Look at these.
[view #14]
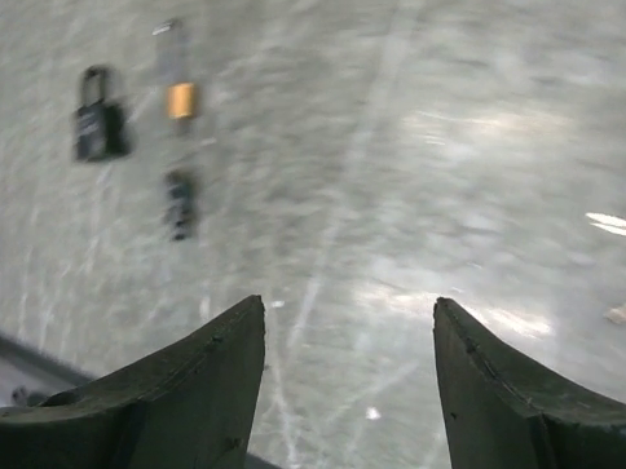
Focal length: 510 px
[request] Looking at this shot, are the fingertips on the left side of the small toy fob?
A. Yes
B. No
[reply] B.
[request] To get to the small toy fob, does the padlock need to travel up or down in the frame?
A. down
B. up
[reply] B.
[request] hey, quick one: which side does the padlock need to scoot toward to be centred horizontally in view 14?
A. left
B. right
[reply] B.
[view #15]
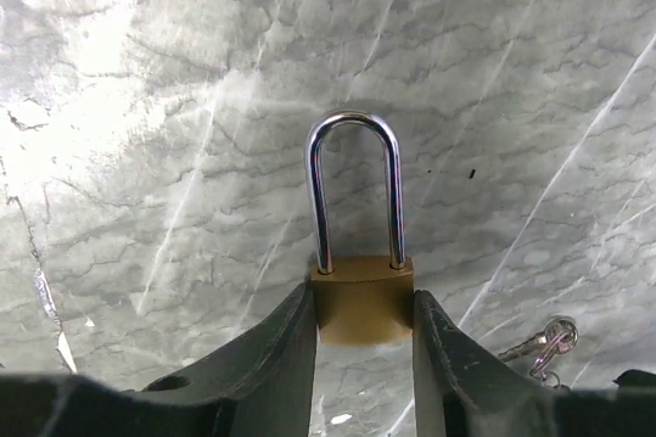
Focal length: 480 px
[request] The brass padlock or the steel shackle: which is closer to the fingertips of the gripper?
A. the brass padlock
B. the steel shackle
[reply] A.
